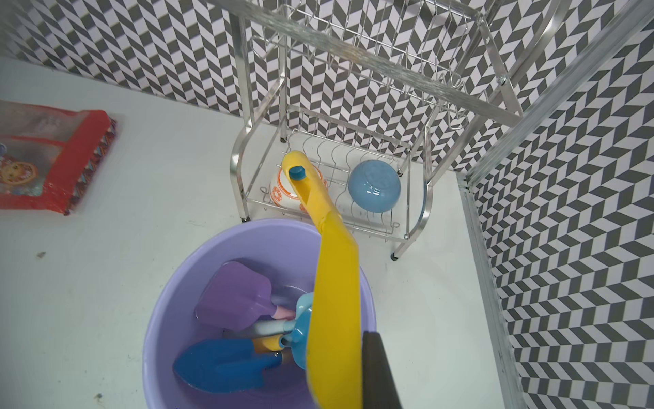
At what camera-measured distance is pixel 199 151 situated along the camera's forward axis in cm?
51.1

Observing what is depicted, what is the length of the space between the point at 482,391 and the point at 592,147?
46.8cm

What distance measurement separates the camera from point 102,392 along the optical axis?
0.975 feet

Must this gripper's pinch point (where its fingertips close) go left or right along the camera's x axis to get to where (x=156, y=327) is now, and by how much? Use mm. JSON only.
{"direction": "left", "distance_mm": 164}

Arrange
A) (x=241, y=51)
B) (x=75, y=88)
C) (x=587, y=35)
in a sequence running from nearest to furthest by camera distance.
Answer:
(x=241, y=51)
(x=587, y=35)
(x=75, y=88)

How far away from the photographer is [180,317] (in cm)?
22.4

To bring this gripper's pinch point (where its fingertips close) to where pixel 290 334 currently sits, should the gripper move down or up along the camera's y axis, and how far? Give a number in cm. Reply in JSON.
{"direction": "down", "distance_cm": 10.0}

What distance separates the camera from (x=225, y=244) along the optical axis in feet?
0.84

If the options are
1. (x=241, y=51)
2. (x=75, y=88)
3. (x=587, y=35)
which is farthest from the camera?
(x=75, y=88)

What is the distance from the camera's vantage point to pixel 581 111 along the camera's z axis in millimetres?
454

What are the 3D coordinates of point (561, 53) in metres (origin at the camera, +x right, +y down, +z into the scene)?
(0.416, -0.292, 0.439)

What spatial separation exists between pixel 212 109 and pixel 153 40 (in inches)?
5.83

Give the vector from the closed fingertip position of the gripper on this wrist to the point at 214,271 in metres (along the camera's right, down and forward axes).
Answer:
(-0.153, 0.011, 0.169)

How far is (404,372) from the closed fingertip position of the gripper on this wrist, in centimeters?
38.0

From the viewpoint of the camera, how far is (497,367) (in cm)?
45.0

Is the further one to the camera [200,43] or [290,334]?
[200,43]

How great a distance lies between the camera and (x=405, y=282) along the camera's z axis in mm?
479

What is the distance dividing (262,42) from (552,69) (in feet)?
1.93

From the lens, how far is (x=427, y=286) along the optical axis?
48.8 cm

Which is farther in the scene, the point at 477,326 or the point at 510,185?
the point at 510,185

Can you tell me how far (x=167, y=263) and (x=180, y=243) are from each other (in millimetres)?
36

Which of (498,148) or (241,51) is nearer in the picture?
(241,51)

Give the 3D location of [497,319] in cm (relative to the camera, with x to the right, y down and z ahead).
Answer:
(34.1, 21.9, 51.5)

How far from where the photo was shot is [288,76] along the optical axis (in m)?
0.51

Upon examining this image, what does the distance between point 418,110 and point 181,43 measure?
20.75 inches

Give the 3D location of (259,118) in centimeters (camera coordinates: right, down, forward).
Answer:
(-14.1, -15.0, 37.7)

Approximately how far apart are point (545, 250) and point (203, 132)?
31.31 inches
